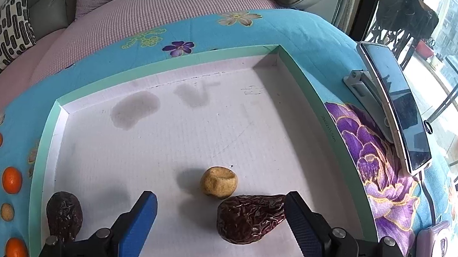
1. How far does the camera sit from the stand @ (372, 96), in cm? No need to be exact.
About 19 centimeters
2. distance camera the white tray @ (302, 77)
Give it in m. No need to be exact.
About 0.17 meters
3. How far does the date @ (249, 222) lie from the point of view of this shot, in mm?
About 115 millimeters
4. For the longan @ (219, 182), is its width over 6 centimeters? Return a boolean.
False
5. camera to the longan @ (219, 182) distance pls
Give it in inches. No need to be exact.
About 5 inches
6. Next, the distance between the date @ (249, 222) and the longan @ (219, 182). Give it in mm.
About 34 millimeters
